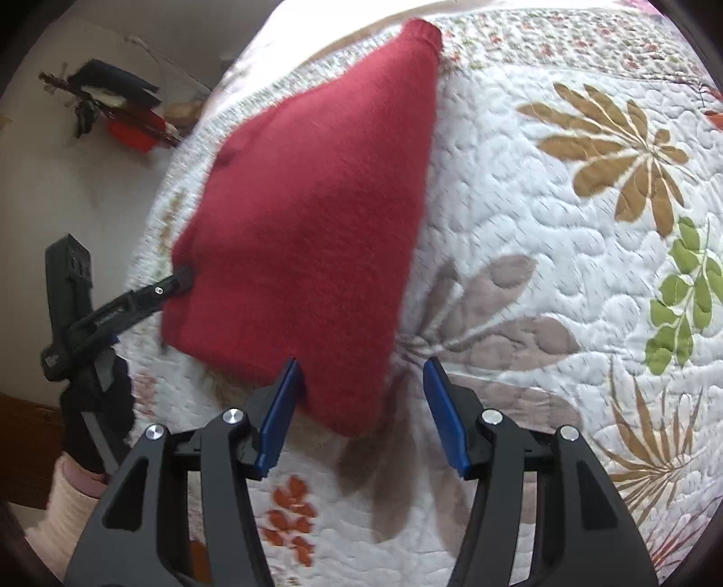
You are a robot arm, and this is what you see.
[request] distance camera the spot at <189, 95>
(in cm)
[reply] 158.5 centimeters
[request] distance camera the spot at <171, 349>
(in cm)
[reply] 26.8 centimeters
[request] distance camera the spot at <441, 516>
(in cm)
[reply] 11.5 centimeters
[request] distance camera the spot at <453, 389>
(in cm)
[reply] 9.3 centimeters
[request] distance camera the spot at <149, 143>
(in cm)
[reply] 131.6 centimeters
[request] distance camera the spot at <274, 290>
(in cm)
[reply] 15.0 centimeters
